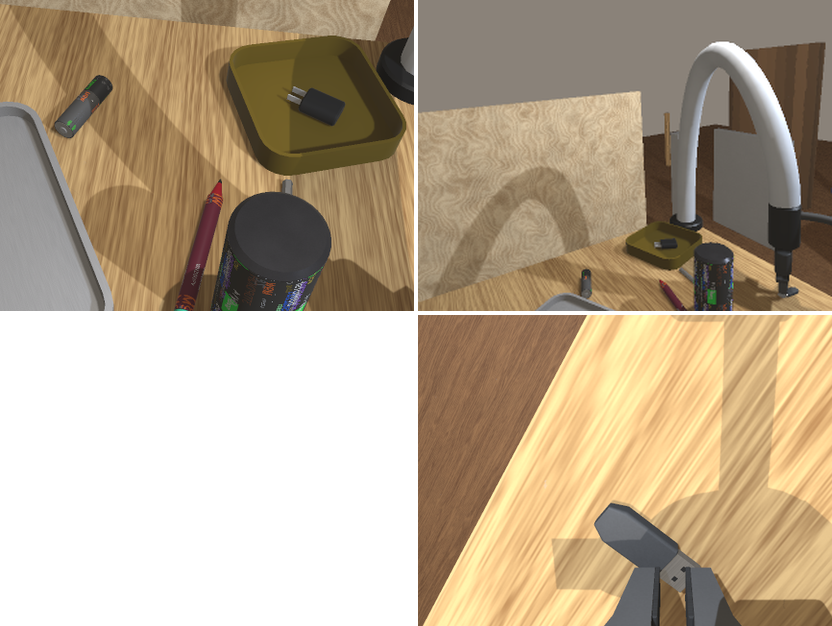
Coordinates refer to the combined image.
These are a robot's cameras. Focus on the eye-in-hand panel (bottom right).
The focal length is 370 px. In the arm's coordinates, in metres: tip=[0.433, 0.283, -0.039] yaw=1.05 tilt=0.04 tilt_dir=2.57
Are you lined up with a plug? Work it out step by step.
Plug: at (643, 543)
Where the gripper would land: (672, 572)
Error right in the picture: about -0.011 m
Error up in the picture: about 0.013 m
Picture right, in the arm's axes = (cos(yaw), sin(yaw)) = (cos(1.05), sin(1.05)) = (0.498, 0.867)
Picture up, in the arm's axes = (-sin(yaw), cos(yaw)) = (-0.867, 0.498)
Move = error right * picture right + error up * picture up = -0.011 * (0.498, 0.867) + 0.013 * (-0.867, 0.498) = (-0.017, -0.003) m
New position = tip + move = (0.433, 0.283) + (-0.017, -0.003) = (0.416, 0.280) m
Distance to move = sqrt((-0.017)^2 + (-0.003)^2) = 0.017 m
Lined up (within 0.02 m)? 0.017 < 0.02, so yes
